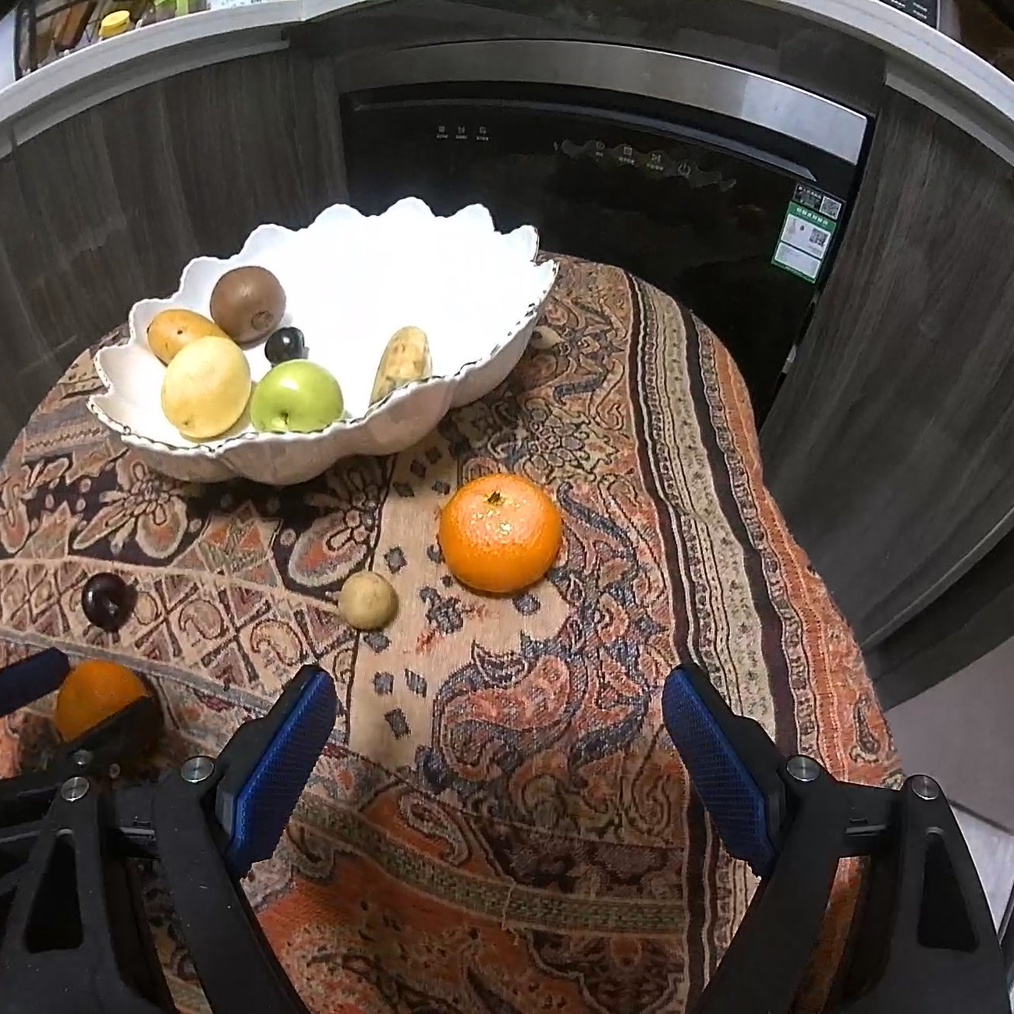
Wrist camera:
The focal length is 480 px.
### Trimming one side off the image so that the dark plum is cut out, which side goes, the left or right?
left

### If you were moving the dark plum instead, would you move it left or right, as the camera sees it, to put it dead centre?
right

